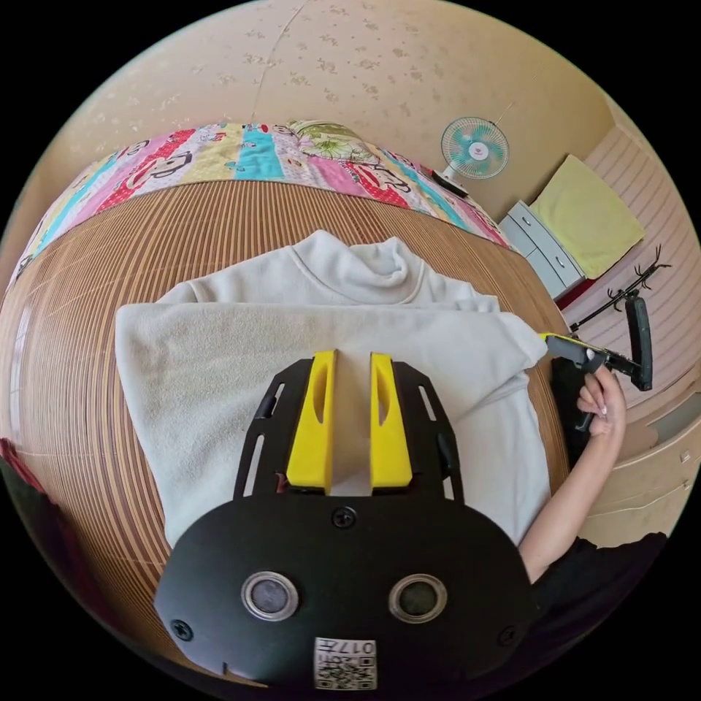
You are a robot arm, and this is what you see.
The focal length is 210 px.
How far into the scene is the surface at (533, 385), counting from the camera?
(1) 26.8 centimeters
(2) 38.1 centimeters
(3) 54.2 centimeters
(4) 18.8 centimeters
2

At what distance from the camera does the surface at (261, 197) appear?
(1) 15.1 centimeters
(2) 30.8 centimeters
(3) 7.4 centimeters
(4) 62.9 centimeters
2

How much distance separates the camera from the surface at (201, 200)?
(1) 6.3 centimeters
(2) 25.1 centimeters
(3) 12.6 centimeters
2

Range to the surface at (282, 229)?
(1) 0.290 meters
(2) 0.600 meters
1

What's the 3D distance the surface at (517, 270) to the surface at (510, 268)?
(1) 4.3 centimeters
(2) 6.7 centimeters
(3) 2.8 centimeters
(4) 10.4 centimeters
4

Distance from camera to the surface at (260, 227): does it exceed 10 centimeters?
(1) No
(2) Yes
2

